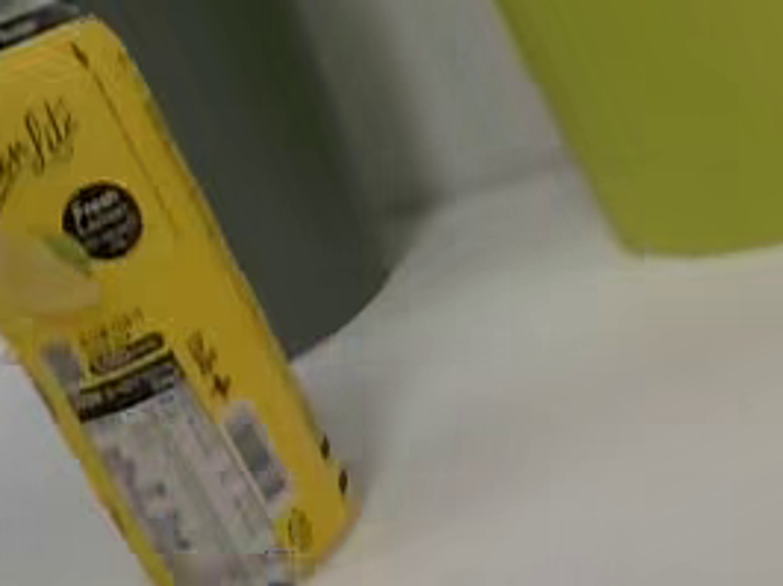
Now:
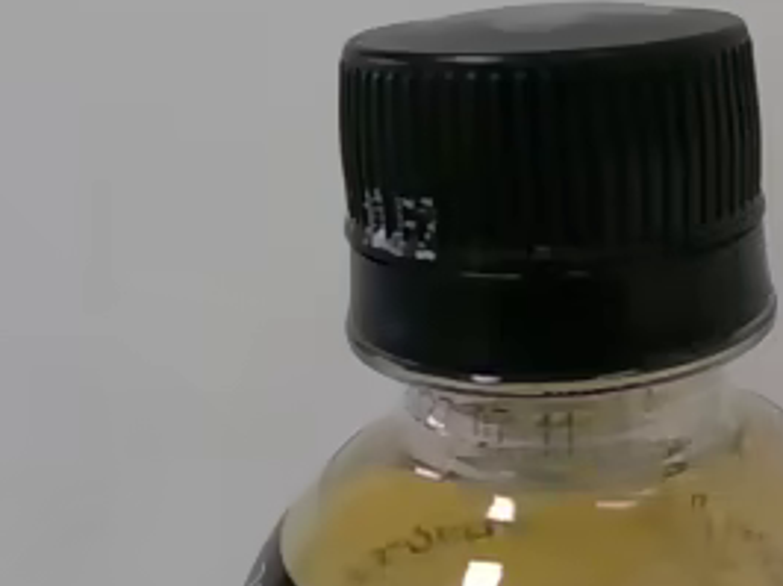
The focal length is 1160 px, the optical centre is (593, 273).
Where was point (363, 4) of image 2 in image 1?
out of view
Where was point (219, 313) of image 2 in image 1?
out of view
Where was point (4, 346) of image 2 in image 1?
out of view
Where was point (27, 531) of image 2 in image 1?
out of view
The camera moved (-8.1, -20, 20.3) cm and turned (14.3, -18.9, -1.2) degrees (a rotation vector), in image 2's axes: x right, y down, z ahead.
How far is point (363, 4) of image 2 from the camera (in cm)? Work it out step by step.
Match in image 1: out of view, so can't triangulate
Estimated depth ≈ 44.7 cm
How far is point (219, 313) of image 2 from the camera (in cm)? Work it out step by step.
Match in image 1: out of view, so can't triangulate
Estimated depth ≈ 51.9 cm
